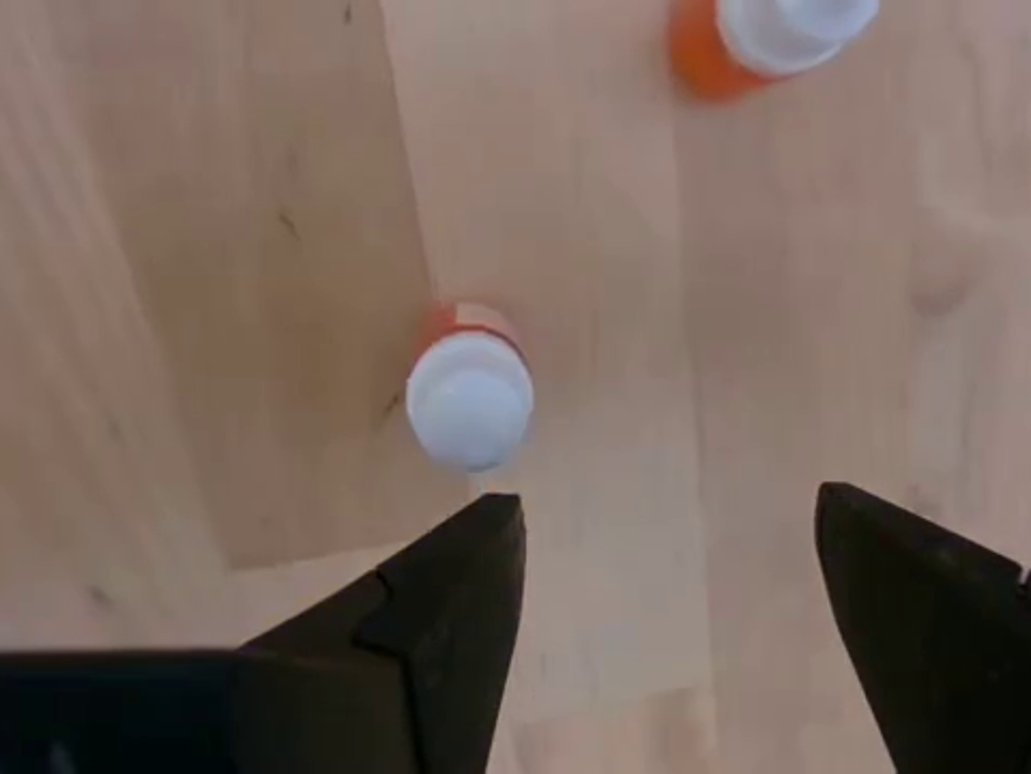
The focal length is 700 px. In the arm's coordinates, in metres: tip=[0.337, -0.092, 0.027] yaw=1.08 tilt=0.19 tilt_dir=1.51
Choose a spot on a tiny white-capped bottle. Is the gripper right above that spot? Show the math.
Tiny white-capped bottle: pixel (467, 398)
Where the gripper would land: (634, 443)
Offset right in the image ≈ -0.031 m
Offset up in the image ≈ 0.023 m
Image right, in the arm's axes = (cos(yaw), sin(yaw)) = (cos(1.08), sin(1.08)) = (0.471, 0.882)
Image up, in the arm's axes = (-sin(yaw), cos(yaw)) = (-0.882, 0.471)
Move = offset right * image right + offset up * image up = -0.031 * (0.471, 0.882) + 0.023 * (-0.882, 0.471) = (-0.035, -0.017) m
Target = tip + move = (0.337, -0.092) + (-0.035, -0.017) = (0.302, -0.109) m
Length of the move = sqrt((-0.035)^2 + (-0.017)^2) = 0.039 m
Lined up (within 0.02 m)? 0.039 >= 0.02, so no
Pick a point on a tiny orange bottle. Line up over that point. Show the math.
Tiny orange bottle: pixel (744, 41)
Where the gripper would land: (634, 443)
Offset right in the image ≈ 0.008 m
Offset up in the image ≈ 0.068 m
Image right, in the arm's axes = (cos(yaw), sin(yaw)) = (cos(1.08), sin(1.08)) = (0.471, 0.882)
Image up, in the arm's axes = (-sin(yaw), cos(yaw)) = (-0.882, 0.471)
Move = offset right * image right + offset up * image up = 0.008 * (0.471, 0.882) + 0.068 * (-0.882, 0.471) = (-0.056, 0.039) m
Target = tip + move = (0.337, -0.092) + (-0.056, 0.039) = (0.281, -0.053) m
Length of the move = sqrt((-0.056)^2 + 0.039^2) = 0.068 m
Lined up already (within 0.02 m)? 0.068 >= 0.02, so no
